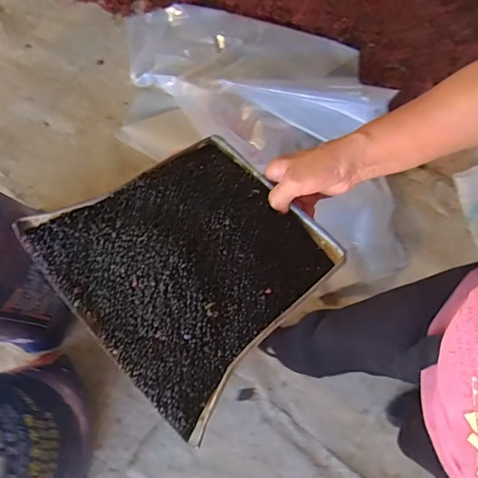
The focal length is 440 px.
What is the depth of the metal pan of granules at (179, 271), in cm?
43.9
